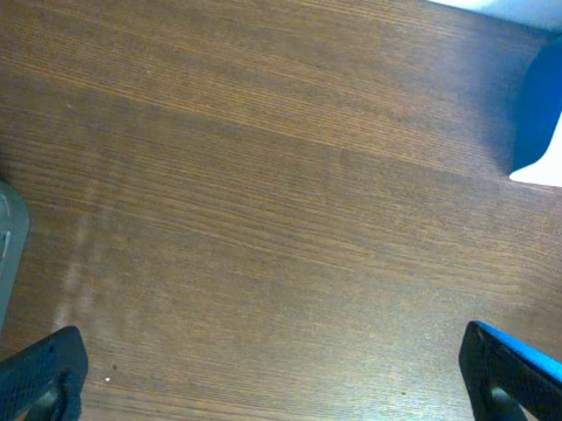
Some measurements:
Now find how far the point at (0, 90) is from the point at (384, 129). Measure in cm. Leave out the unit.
33.8
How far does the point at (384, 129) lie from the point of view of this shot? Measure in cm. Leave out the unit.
34.4
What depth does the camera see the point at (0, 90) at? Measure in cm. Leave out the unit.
32.2
